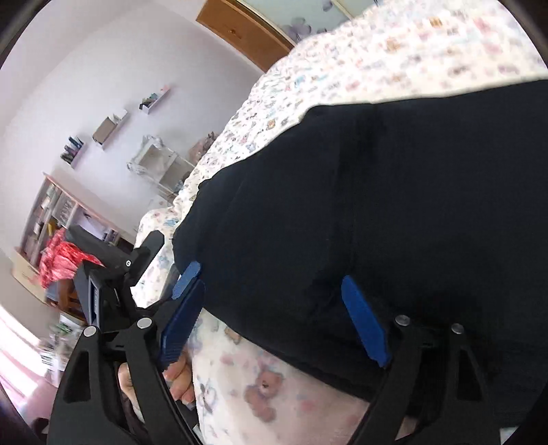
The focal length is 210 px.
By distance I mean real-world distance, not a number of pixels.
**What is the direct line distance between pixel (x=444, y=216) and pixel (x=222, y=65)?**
Approx. 336.0 centimetres

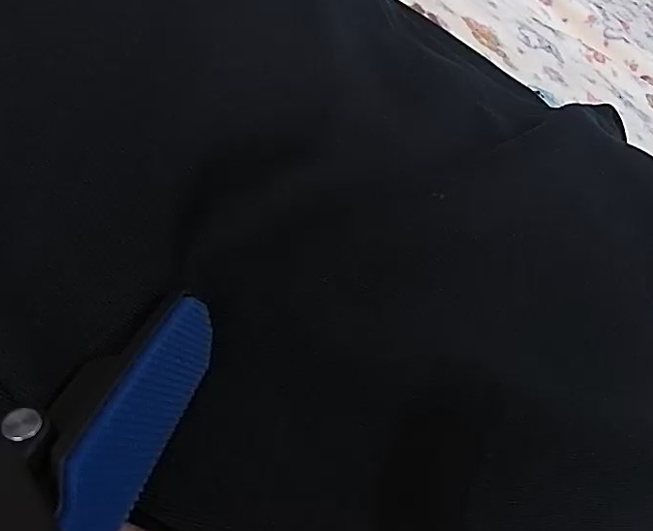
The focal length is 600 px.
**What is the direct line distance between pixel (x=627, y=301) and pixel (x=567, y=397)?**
Approx. 4.8 centimetres

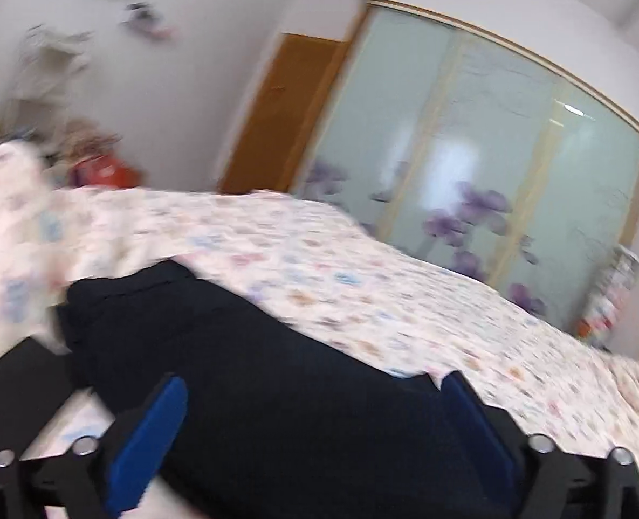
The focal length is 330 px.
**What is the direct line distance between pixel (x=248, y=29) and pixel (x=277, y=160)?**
Approx. 140.4 centimetres

